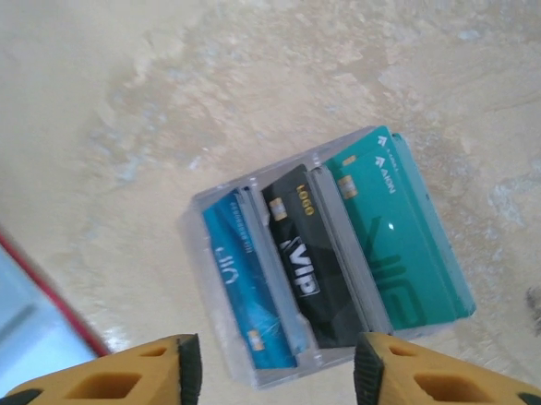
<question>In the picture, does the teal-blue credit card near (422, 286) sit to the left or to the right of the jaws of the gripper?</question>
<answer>right</answer>
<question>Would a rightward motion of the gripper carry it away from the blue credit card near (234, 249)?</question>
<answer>yes</answer>
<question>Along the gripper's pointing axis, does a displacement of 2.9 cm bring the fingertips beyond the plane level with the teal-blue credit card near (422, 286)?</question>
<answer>no</answer>
